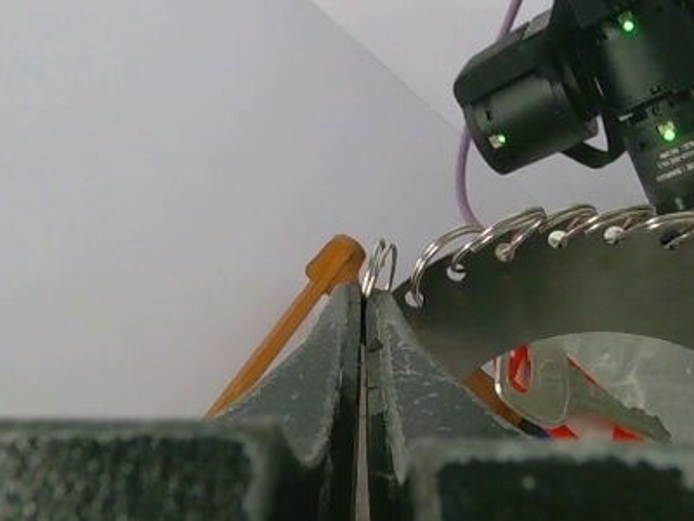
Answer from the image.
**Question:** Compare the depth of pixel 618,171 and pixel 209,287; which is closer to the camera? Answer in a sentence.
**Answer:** Weighing pixel 618,171 against pixel 209,287 for camera distance, the nearer is pixel 209,287.

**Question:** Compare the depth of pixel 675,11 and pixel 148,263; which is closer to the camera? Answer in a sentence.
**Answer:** Weighing pixel 675,11 against pixel 148,263 for camera distance, the nearer is pixel 675,11.

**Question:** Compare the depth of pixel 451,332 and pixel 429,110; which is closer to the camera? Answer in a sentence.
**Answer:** Weighing pixel 451,332 against pixel 429,110 for camera distance, the nearer is pixel 451,332.

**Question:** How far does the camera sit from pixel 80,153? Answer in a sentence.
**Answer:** The range from the camera to pixel 80,153 is 72.9 cm.

